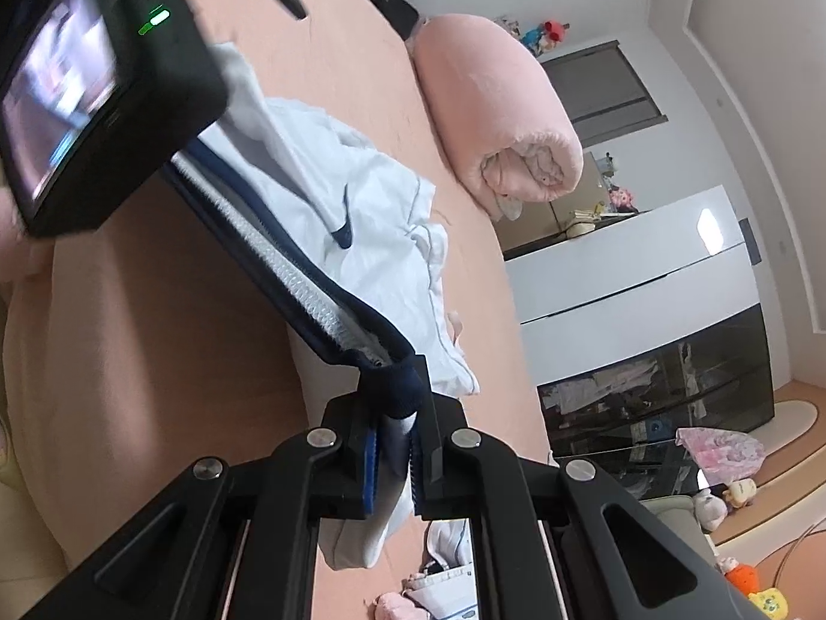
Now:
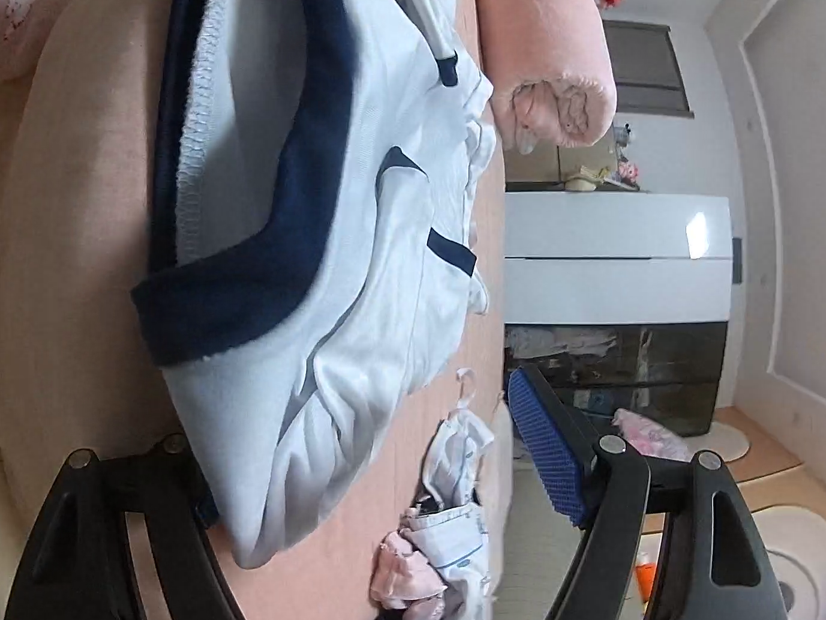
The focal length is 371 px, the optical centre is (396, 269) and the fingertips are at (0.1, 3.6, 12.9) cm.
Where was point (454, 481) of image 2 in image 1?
[454, 545]
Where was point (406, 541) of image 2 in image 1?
[408, 599]
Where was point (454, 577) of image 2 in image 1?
out of view
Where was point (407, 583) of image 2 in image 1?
out of view
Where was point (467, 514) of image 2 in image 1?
[469, 572]
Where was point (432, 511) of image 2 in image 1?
[432, 573]
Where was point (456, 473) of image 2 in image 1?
[457, 538]
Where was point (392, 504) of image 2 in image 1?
[389, 577]
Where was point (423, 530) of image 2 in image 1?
[422, 589]
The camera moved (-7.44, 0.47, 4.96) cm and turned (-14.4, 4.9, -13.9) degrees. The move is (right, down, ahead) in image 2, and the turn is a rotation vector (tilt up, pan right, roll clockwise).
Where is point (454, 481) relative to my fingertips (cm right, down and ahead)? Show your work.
Match in image 1: (454, 545)
Lens distortion: too large to triangulate
Depth by eye ≈ 27.5 cm
Right of the camera ≈ 4.9 cm
Down from the camera ≈ 17.9 cm
From the fingertips = (right, down, depth) - fingertips = (4.9, 17.9, 27.5) - (0.1, 3.6, 12.9) = (4.8, 14.3, 14.6) cm
Between the fingers? no
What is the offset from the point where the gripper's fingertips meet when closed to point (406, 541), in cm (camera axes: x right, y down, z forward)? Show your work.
Match in image 1: (408, 599)
Lens distortion: too large to triangulate
Depth by eye ≈ 20.3 cm
Right of the camera ≈ 0.6 cm
Down from the camera ≈ 18.5 cm
From the fingertips = (right, down, depth) - fingertips = (0.6, 18.5, 20.3) - (0.1, 3.6, 12.9) = (0.5, 14.9, 7.4) cm
Between the fingers? no
